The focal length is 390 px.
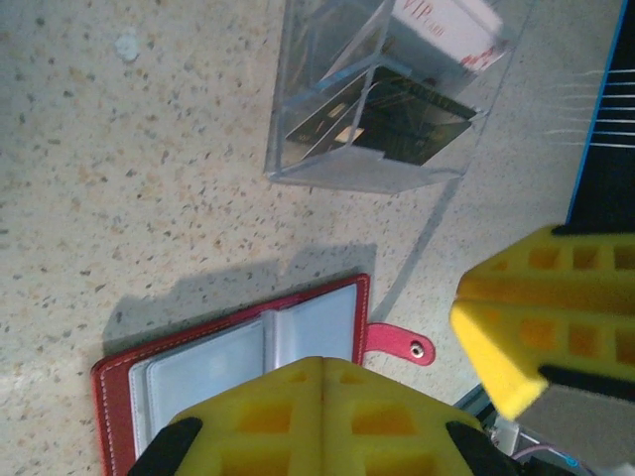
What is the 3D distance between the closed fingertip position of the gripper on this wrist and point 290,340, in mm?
110

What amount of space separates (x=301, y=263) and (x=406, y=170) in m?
0.07

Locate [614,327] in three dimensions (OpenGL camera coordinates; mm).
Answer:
(82, -25, -105)

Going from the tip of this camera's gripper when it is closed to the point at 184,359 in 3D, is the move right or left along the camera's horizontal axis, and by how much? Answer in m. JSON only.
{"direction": "left", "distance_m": 0.056}

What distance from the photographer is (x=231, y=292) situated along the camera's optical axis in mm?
178

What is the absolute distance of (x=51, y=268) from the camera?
0.409 ft

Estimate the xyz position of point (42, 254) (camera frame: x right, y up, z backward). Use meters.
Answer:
(-0.088, -0.005, -0.122)

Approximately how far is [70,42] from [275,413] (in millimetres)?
120

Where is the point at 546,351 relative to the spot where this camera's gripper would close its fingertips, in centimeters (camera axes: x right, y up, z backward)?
(6.5, 0.1, -1.8)

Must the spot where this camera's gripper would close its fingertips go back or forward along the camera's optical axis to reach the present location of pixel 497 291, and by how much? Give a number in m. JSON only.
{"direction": "forward", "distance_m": 0.043}

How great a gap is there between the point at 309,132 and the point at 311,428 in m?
0.13

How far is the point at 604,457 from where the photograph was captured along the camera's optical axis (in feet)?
0.38

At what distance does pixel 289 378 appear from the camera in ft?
0.26

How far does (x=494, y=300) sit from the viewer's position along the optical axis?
0.454 ft

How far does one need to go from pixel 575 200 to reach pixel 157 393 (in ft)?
2.22

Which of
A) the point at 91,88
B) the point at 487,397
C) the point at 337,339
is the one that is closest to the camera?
the point at 91,88

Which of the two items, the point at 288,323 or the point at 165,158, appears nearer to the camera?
the point at 165,158

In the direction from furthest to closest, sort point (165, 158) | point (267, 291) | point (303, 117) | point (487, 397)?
point (487, 397) > point (267, 291) > point (303, 117) > point (165, 158)

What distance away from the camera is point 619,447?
0.357ft

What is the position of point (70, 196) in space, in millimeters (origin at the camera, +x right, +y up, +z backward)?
(-80, 13, -124)

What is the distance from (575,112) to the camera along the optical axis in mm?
501

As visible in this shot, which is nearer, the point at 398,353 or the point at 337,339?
the point at 337,339

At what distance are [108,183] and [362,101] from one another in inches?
3.65

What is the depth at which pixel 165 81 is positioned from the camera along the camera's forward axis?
0.14 m

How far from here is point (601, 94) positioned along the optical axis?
1.893 feet

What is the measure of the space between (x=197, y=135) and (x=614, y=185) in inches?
26.75

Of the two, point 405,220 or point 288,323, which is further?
point 405,220
